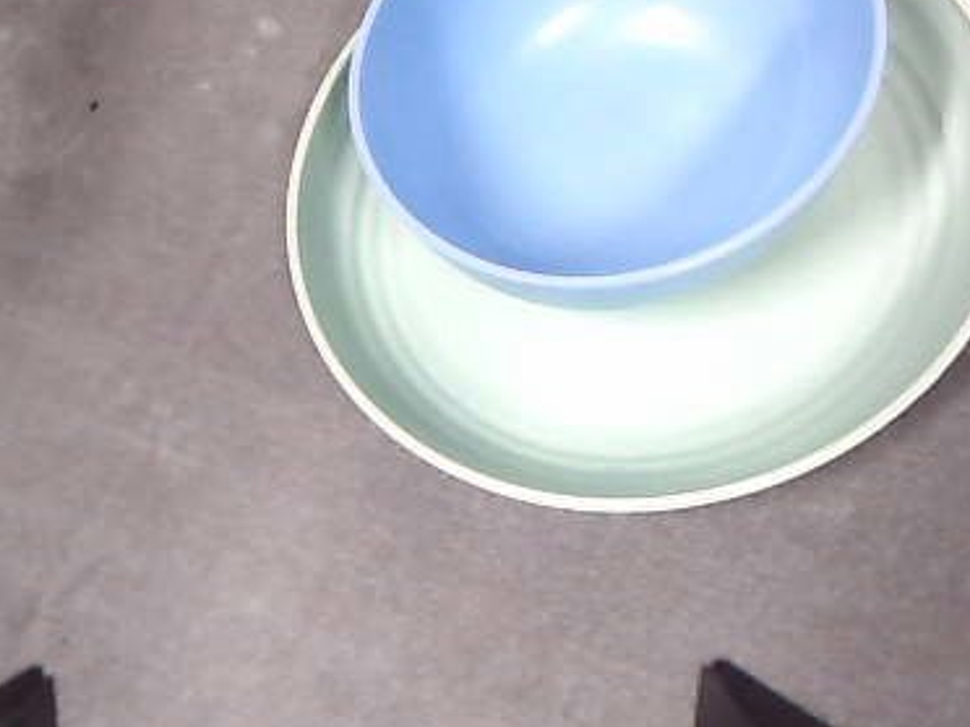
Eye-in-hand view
Distance of the bowl at column 616, row 58 from the gripper fingertips in metres? Reply in plain English.
approx 0.299 m
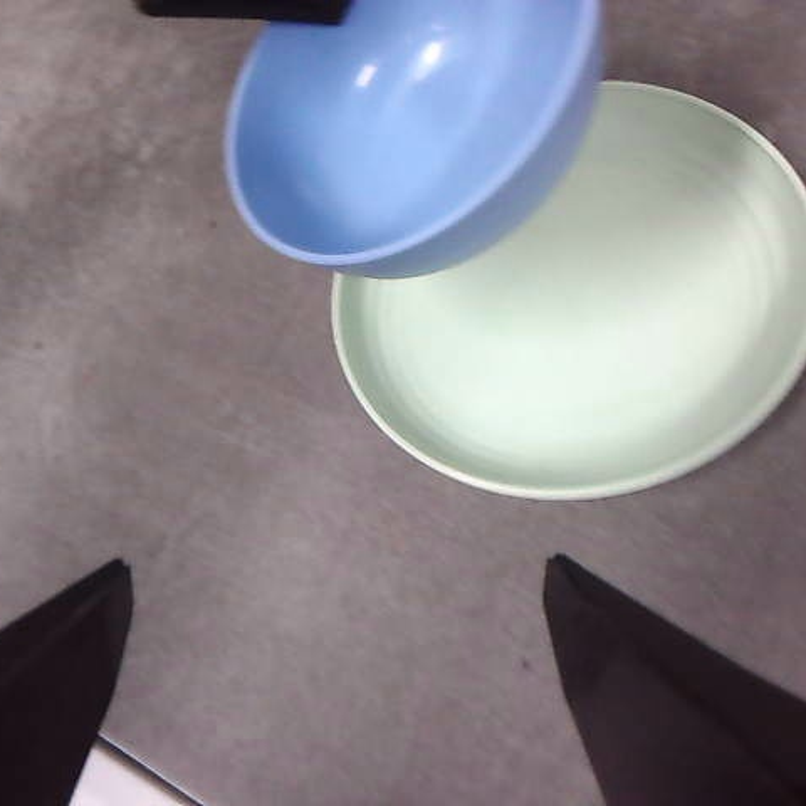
Distance of the bowl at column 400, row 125 from the gripper fingertips in metres? Reply in plain English.
approx 0.228 m
